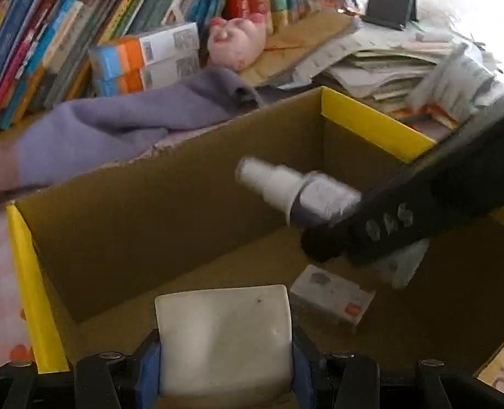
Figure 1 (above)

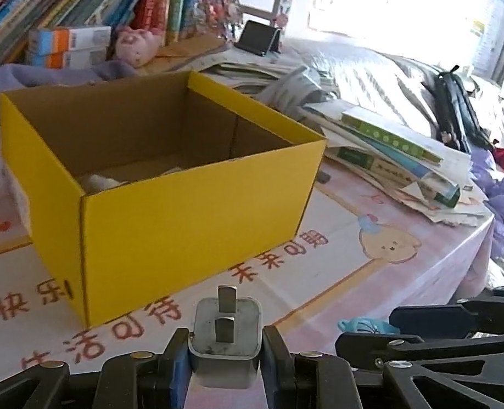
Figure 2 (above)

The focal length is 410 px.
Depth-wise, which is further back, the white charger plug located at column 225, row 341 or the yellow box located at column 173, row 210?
the yellow box
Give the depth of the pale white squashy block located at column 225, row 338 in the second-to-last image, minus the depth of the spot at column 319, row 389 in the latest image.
4.9 cm
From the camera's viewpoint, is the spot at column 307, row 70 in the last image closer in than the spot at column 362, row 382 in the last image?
nope
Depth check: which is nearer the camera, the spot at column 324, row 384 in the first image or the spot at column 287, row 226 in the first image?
the spot at column 324, row 384 in the first image
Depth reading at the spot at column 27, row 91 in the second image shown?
35.1 cm
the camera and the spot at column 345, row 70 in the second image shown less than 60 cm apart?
nope
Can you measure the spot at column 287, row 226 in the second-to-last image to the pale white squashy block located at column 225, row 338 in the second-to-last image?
23.0 cm
